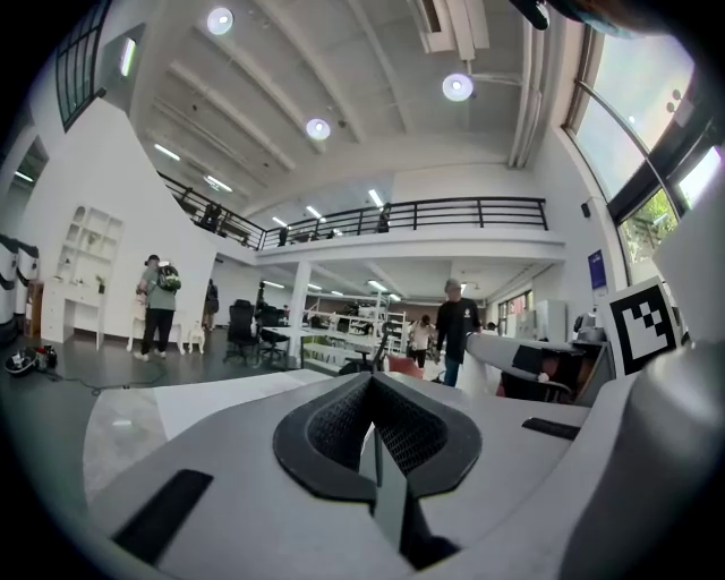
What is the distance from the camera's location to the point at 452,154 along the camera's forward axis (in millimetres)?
3199

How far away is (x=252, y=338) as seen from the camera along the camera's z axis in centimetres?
284.6

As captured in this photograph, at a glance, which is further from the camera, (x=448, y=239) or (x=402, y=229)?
(x=402, y=229)

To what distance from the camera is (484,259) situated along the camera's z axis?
2657 mm

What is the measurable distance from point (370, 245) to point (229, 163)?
6361 millimetres

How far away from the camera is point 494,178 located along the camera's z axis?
280.2cm

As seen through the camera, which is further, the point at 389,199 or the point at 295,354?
the point at 389,199

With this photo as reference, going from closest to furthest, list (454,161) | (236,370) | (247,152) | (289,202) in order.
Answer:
1. (236,370)
2. (454,161)
3. (247,152)
4. (289,202)

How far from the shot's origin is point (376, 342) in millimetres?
3137

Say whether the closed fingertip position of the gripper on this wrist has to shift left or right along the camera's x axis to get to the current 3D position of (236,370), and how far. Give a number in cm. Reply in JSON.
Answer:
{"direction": "left", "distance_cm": 206.6}

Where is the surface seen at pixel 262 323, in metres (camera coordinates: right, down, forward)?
(-2.226, 0.720, 3.290)

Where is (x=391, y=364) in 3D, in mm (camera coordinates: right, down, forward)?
(441, 1336, 2907)

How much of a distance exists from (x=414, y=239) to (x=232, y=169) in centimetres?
710.4

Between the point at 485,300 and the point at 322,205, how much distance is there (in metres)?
8.355

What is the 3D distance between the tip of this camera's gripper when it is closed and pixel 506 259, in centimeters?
338.4

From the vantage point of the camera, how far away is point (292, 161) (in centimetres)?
484.2

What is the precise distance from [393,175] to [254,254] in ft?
15.534

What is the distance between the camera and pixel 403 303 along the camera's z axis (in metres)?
7.634

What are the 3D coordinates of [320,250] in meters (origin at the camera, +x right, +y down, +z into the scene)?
(-1.075, -0.897, 3.815)

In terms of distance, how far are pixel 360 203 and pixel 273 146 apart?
3.783 meters

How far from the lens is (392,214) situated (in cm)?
356.1

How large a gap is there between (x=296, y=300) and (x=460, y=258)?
354.9 centimetres

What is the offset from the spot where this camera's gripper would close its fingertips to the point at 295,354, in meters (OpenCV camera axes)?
(-1.665, 1.438, 3.551)

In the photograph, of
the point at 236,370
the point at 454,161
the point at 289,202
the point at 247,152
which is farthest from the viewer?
the point at 289,202

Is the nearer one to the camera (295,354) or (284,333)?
(284,333)

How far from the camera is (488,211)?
2756mm

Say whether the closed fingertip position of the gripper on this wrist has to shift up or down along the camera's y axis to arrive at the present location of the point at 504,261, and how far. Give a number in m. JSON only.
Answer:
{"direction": "up", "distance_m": 0.555}
